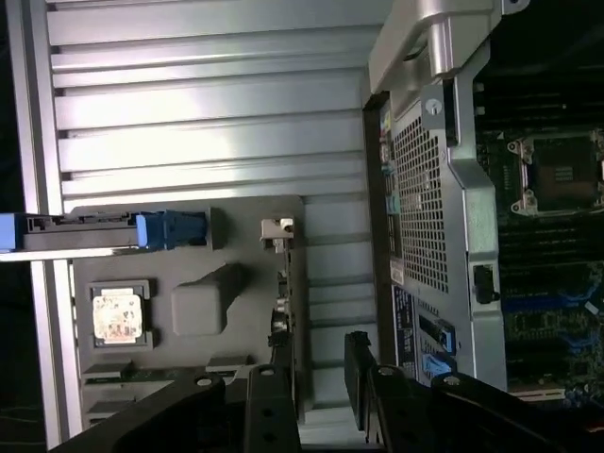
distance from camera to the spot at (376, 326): 35.9 centimeters.
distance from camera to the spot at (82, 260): 34.7 centimeters.
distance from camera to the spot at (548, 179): 33.8 centimeters.
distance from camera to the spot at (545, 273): 34.1 centimeters.
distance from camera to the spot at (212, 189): 35.6 centimeters.
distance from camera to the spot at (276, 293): 35.4 centimeters.
